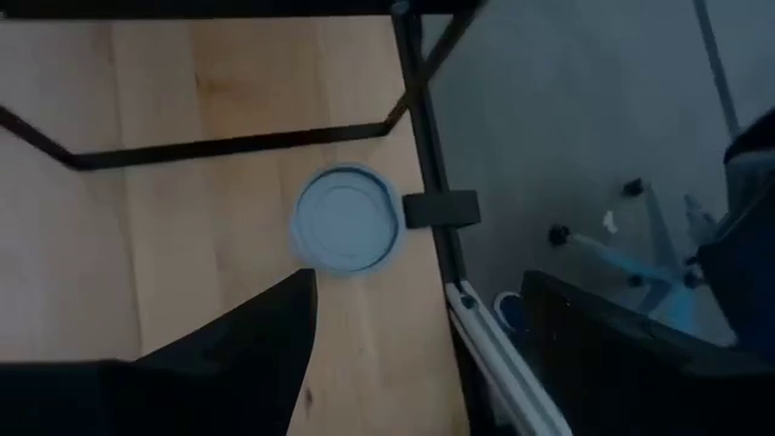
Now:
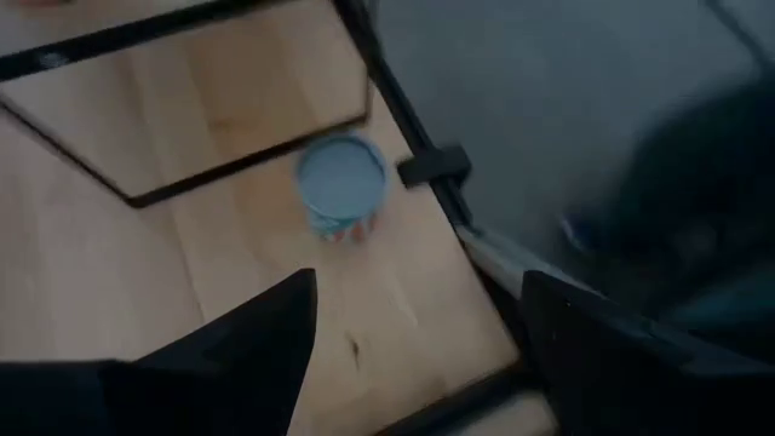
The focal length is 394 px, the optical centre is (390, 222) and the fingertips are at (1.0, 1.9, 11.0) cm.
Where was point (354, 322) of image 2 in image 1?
[317, 368]
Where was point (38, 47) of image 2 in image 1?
out of view
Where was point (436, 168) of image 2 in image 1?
[444, 217]
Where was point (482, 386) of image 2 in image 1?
out of view
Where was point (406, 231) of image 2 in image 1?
[394, 277]
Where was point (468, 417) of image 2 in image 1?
out of view
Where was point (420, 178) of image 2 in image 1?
[425, 222]
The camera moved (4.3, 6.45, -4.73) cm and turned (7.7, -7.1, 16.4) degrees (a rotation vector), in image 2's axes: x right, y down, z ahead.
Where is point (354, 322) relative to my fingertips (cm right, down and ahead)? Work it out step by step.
Match in image 1: (317, 368)
Lens distortion: small
Without the rotation = (317, 368) rotated by (-7.7, 7.1, -16.4) degrees = (417, 438)
Parallax in y = 438 - 322 = 116 px
Pixels from centre = 438 - 222 = 216 px
Depth = (focal length * move down - pixels from centre * move ahead) / parallax = (394 * 6.45 - 216 * (-4.73)) / 116 = (2541.3 - (-1021.68)) / 116 = 3562.98 / 116 = 30.7 cm
Right of the camera = (x - centre x) * depth / focal length = (354 - 390) * 30.7 / 394 = -2.8 cm
Down from the camera = (y - centre y) * depth / focal length = (322 - 222) * 30.7 / 394 = 7.8 cm
From the fingertips = (right, down, depth) - fingertips = (-2.8, 7.8, 30.7) - (1.0, 1.9, 11.0) = (-3.8, 5.9, 19.7) cm
If I closed now, would that point be between the fingertips? no
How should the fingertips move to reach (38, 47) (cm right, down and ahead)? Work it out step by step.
Match in image 1: out of view, so can't triangulate
Depth by eye ≈ 18.0 cm
Right of the camera ≈ -16.3 cm
Down from the camera ≈ -8.1 cm
From the fingertips = (right, down, depth) - fingertips = (-16.3, -8.1, 18.0) - (1.0, 1.9, 11.0) = (-17.3, -10.0, 7.0) cm
If I closed now, would that point be between the fingertips? no
